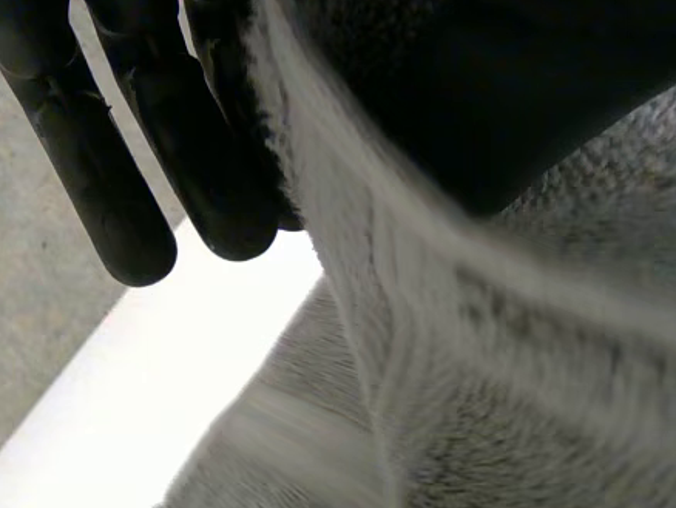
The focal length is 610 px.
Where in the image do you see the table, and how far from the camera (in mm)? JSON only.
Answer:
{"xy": [110, 431], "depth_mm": 482}

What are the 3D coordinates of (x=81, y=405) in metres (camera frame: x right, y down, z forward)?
(-0.239, 0.141, 0.549)

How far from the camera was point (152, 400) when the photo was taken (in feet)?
1.54

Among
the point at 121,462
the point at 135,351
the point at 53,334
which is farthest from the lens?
the point at 53,334

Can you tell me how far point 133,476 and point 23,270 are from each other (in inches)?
11.83

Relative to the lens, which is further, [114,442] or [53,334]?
[53,334]

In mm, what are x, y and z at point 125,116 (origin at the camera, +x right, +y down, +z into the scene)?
(-234, -151, 659)

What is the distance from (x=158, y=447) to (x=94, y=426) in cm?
11.1

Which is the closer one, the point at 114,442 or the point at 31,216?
the point at 114,442

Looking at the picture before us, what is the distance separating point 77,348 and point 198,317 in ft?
0.72

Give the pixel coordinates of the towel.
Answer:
(556, 417)

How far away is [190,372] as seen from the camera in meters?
0.46

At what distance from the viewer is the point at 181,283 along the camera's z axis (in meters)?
0.58

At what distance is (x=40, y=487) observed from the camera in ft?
1.64

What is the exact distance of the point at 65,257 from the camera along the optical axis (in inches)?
25.13

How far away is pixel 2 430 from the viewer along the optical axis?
612 mm

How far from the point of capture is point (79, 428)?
0.52 m

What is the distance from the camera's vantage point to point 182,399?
1.462ft

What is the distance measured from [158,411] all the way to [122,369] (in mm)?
103
